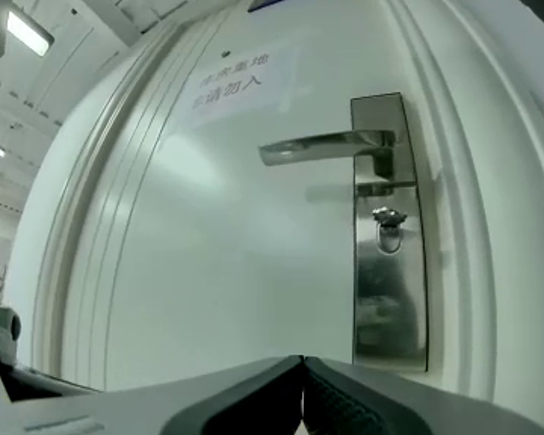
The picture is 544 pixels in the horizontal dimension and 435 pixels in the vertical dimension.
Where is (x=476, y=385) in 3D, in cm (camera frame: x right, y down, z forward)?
(15.2, 12.7, 10.2)

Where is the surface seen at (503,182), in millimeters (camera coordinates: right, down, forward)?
(201, -39, 140)

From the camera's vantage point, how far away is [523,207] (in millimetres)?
123

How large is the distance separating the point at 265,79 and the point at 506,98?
15.50 inches

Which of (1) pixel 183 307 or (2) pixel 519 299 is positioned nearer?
(2) pixel 519 299

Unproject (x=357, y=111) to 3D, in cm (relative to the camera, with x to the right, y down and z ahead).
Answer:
(11.2, -15.0, 28.9)

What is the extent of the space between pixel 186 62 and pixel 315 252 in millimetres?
771

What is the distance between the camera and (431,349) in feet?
0.485

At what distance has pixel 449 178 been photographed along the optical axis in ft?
0.586

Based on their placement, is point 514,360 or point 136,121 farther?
point 136,121

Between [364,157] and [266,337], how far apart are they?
0.748 ft

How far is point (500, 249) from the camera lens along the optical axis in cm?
12.6

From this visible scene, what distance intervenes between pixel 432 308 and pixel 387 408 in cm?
15.7

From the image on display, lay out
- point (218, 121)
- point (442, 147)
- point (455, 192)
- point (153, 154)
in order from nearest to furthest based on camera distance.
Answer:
point (455, 192), point (442, 147), point (218, 121), point (153, 154)

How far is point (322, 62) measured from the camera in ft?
1.212

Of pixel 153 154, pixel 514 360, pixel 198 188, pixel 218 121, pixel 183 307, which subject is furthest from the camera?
pixel 153 154

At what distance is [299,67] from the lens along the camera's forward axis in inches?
15.38

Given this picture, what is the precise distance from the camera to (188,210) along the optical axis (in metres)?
0.369

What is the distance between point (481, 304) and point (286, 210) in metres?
0.226

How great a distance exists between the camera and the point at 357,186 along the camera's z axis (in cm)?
23.7

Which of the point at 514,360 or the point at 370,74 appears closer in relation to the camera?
the point at 514,360

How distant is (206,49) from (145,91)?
270mm

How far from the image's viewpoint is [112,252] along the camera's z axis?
0.448 metres
